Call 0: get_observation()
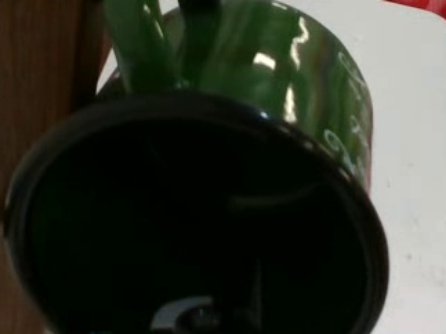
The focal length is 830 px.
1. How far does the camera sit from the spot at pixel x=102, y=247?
24.4cm.
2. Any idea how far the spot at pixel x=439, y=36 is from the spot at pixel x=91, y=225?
56.7cm.
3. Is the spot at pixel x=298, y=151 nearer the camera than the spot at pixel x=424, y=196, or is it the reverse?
The spot at pixel x=298, y=151.
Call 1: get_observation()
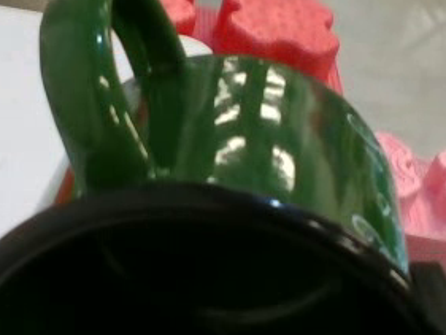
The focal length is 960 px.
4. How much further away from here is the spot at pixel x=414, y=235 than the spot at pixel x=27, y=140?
43.0cm.
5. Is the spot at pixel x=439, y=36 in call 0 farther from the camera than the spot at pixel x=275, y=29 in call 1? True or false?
False.
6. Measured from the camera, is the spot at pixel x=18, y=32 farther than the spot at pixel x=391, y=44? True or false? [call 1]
False.
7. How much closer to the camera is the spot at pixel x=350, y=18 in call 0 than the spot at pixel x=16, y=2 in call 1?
128.6cm.
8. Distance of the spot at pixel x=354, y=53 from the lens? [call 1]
212.4cm.
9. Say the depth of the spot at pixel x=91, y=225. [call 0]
24.3cm.
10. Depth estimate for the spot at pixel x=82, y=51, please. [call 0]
20.5cm.
